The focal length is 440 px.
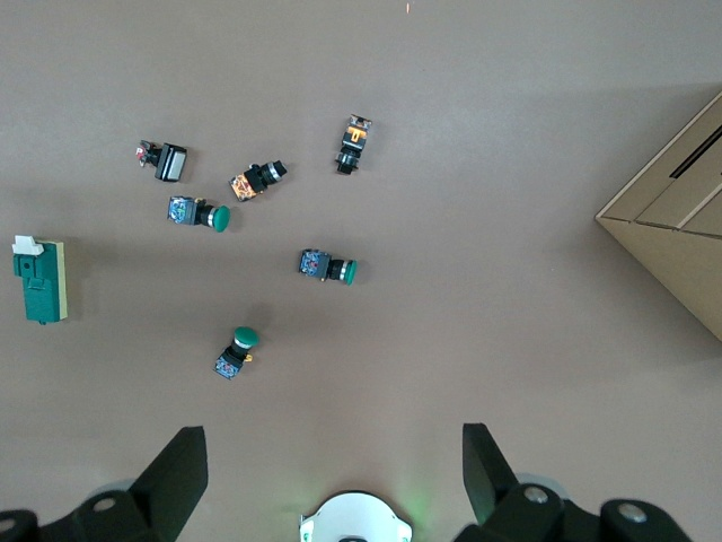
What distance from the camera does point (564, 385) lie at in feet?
2.213

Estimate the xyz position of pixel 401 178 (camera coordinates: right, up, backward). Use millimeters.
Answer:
(52, 132, -616)

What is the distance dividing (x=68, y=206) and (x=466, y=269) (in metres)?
0.595

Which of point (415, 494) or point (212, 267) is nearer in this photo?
point (212, 267)

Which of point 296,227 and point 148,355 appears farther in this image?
point 148,355

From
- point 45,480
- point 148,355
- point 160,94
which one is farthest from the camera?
point 45,480

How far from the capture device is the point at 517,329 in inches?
25.90

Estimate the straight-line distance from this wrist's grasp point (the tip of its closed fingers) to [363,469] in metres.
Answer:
0.614

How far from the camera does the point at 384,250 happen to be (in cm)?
63.8

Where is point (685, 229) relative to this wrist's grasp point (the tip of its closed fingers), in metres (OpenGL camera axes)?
(0.337, 0.103, -0.275)

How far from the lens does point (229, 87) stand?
1.959 ft

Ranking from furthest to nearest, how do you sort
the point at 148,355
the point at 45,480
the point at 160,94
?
the point at 45,480, the point at 148,355, the point at 160,94

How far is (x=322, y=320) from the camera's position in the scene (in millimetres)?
665

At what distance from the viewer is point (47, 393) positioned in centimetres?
70.8

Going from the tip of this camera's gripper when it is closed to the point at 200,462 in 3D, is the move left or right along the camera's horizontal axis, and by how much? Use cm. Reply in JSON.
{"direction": "left", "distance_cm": 4.5}

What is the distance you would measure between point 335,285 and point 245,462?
34.3 cm

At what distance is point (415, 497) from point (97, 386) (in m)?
0.553

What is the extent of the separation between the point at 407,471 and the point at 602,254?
0.456m

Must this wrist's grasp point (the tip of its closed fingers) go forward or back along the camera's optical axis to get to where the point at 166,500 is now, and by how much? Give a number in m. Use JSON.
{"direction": "back", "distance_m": 0.044}

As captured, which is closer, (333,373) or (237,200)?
(237,200)

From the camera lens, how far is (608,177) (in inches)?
23.86

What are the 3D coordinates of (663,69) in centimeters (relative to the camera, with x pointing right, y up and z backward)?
(39.8, 27.0, -57.4)

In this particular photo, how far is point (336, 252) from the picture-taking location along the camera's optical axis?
64.1cm

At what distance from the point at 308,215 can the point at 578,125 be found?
39.3 centimetres

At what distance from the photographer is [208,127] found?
609 mm

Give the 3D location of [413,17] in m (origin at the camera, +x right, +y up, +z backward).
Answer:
(0.065, 0.336, -0.571)

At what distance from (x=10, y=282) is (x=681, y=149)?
97.6 cm
